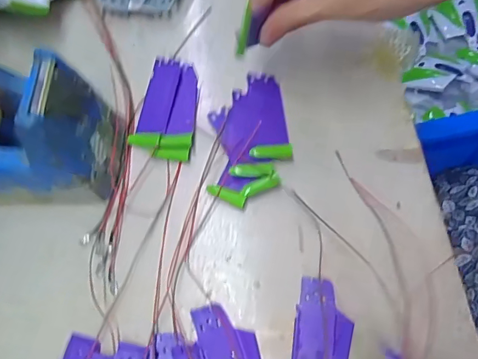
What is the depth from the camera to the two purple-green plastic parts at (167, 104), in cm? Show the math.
Opposite edges: (189, 64), (156, 157)
Real span parallel to the image plane ≈ 7.9 cm
Span in pixels = √((189 - 156)² + (157 - 64)²) = 99 px
Focal length ≈ 400 px
Distance = focal length · real span / span in pixels = 400 · 7.9 / 99 = 31.9 cm
